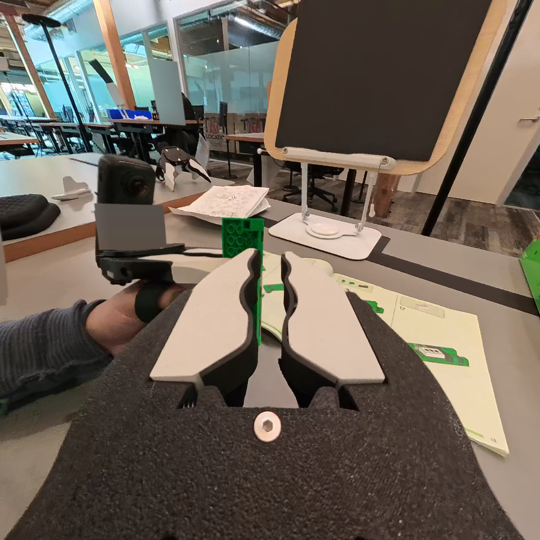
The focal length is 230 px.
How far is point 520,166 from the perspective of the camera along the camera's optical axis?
100.11 inches

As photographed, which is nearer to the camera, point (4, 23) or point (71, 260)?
point (71, 260)

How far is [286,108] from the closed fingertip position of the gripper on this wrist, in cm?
43.9

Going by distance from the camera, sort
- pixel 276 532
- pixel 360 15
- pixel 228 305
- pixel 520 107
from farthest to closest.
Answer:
pixel 520 107
pixel 360 15
pixel 228 305
pixel 276 532

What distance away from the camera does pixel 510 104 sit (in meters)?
2.397

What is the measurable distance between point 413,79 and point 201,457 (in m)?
0.489

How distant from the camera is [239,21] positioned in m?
3.841

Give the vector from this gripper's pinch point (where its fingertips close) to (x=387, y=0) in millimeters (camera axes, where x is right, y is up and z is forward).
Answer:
(175, 391, 194)

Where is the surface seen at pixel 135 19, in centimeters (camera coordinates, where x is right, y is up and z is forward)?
(-272.2, 506.1, 457.3)

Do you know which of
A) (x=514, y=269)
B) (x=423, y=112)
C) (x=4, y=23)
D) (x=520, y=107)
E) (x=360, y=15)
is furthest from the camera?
(x=4, y=23)

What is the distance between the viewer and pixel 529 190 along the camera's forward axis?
8.602 feet

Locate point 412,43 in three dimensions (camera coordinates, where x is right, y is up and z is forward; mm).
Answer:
(208, 331, 330)

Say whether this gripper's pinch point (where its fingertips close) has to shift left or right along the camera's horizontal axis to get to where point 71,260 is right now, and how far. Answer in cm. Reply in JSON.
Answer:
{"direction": "left", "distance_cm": 36.9}

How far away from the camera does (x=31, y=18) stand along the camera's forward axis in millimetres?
2803

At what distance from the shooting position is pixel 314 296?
9.2cm

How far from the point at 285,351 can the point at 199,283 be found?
0.159 ft

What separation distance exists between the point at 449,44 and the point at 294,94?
239mm

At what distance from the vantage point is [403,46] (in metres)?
0.337

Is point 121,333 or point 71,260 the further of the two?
point 71,260

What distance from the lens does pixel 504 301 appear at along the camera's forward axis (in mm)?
336

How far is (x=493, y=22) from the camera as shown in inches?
11.22

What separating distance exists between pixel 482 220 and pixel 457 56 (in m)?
2.870

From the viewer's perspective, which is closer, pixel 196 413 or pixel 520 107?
pixel 196 413

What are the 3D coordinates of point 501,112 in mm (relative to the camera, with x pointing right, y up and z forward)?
(2511, 1708, 2459)

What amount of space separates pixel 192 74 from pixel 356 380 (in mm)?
6414

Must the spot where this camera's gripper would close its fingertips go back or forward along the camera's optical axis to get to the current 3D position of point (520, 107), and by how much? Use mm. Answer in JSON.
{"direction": "forward", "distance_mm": 2225}

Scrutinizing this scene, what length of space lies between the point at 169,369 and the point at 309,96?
513 millimetres
